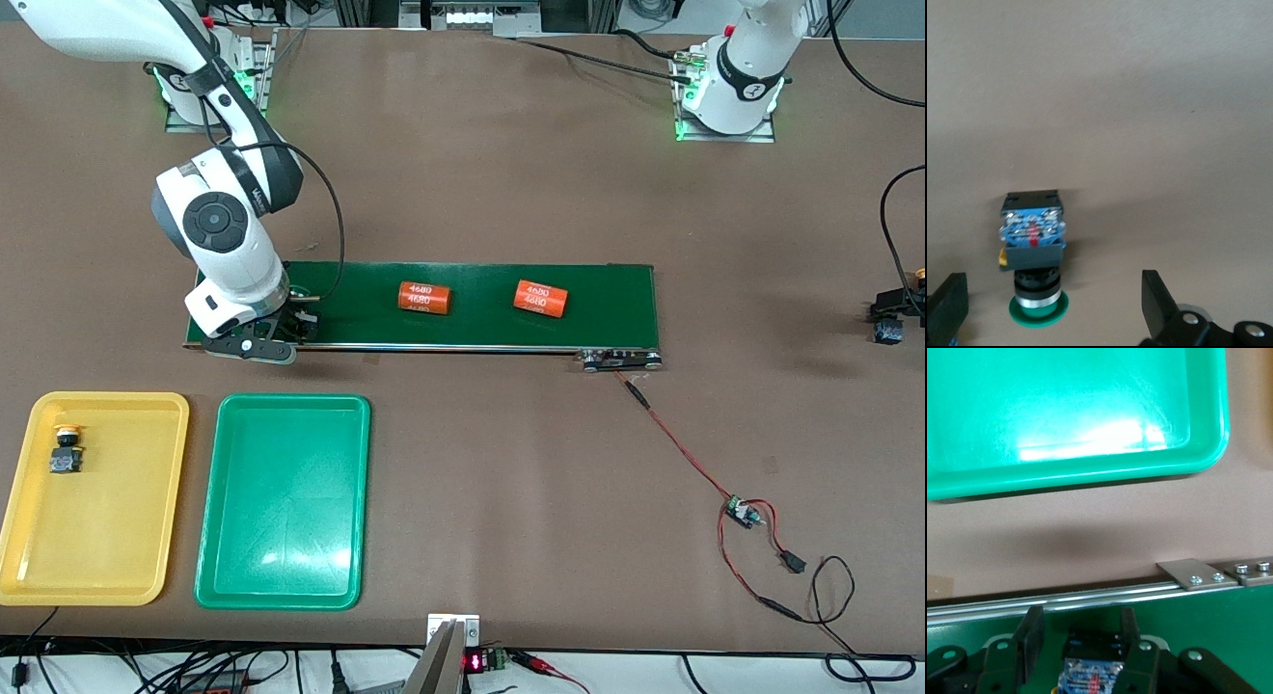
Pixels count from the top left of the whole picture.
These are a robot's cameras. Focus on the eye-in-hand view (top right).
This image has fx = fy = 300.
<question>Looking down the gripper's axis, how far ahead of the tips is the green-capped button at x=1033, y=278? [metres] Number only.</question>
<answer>0.010</answer>
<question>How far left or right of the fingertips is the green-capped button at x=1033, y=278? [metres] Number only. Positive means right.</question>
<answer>-0.014</answer>
